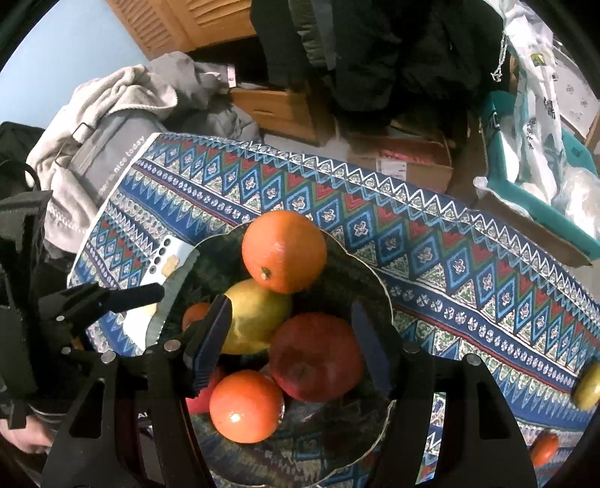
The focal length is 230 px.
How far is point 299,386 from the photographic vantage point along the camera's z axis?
135 millimetres

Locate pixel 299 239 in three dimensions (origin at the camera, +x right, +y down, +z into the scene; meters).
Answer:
(0.006, -0.002, 0.155)

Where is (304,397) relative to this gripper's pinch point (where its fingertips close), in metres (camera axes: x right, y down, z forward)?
(0.009, 0.071, 0.006)

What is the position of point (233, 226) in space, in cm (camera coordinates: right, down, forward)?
(-7.0, -2.0, 28.1)

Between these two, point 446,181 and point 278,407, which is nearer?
point 278,407

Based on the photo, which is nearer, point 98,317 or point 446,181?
point 98,317

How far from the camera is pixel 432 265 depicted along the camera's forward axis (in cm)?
18.0

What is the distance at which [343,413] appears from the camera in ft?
0.515

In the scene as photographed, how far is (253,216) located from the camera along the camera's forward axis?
0.274 meters

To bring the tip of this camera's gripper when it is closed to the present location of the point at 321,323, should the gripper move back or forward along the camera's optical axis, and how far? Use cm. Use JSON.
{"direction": "forward", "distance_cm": 2.6}

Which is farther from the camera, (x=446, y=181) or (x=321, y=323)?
(x=446, y=181)

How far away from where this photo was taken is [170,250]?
28.8cm

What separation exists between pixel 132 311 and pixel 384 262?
13.01 inches

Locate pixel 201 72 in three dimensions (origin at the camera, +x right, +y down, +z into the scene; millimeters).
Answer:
(-294, -568, 575)

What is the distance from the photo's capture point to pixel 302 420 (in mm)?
167

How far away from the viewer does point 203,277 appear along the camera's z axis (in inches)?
10.44

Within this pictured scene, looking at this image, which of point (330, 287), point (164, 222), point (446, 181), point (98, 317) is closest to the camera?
point (98, 317)

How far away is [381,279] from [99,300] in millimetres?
244

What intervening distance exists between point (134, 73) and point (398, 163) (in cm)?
66.0

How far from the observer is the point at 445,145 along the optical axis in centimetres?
46.3

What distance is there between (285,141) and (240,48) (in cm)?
41.2

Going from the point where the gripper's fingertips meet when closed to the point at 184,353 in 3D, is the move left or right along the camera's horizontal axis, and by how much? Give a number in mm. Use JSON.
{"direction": "left", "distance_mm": 39}

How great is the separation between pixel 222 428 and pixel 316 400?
78mm

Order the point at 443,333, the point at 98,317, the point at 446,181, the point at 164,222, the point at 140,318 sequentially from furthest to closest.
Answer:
1. the point at 446,181
2. the point at 164,222
3. the point at 140,318
4. the point at 443,333
5. the point at 98,317

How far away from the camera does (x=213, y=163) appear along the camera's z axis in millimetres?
306

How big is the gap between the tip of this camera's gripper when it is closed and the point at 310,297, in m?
0.095

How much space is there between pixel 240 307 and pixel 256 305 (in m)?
0.013
